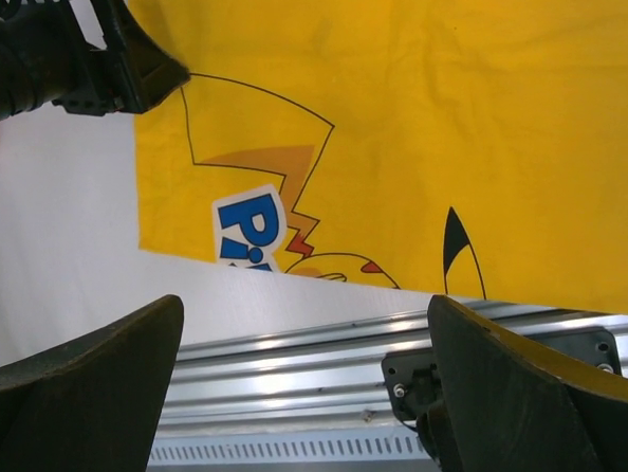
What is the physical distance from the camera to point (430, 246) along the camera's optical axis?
372 mm

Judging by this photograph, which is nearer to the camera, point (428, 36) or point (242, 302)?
point (428, 36)

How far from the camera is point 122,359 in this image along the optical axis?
10.0cm

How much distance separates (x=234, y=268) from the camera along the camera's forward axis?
44.1cm

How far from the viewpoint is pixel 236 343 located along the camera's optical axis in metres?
0.46

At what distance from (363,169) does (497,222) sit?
0.12 metres

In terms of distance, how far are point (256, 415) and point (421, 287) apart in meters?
0.24

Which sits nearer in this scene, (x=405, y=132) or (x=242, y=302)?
(x=405, y=132)

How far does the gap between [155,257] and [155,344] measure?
37.2 centimetres

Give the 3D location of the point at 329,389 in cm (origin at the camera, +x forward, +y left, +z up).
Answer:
(43.7, -1.6, -16.4)

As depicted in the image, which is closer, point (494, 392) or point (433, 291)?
point (494, 392)

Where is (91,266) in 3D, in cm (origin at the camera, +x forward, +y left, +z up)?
(50.3, 27.2, -3.7)

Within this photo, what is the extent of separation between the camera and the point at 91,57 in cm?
31.8

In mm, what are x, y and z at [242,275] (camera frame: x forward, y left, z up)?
(439, 76, -42)

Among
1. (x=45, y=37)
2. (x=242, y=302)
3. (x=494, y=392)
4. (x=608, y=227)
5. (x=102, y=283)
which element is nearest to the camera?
(x=494, y=392)

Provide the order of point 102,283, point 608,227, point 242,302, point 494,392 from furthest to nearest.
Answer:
point 102,283
point 242,302
point 608,227
point 494,392

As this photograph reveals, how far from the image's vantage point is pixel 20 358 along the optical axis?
58.0 cm

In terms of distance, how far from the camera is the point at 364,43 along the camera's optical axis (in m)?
0.36

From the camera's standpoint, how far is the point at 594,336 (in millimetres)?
346

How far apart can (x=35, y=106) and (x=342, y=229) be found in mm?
265

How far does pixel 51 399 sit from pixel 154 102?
1.101 feet

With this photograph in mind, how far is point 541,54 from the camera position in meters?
0.32

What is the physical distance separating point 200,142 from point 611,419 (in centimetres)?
41.4
